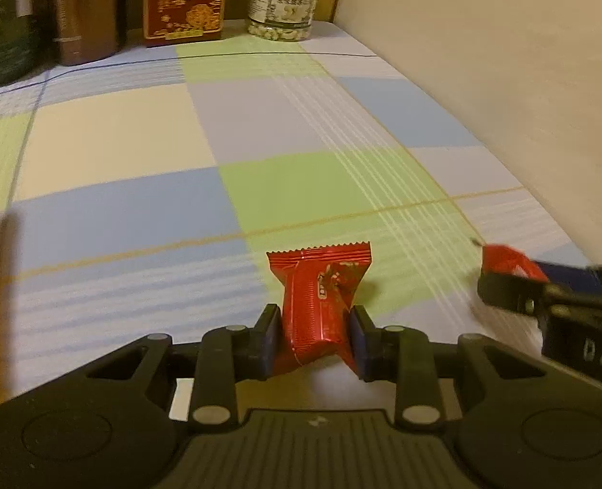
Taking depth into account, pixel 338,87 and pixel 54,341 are 376 millimeters apart.
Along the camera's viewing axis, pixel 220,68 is 376 millimeters out.
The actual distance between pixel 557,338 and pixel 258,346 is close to 111 millimeters.
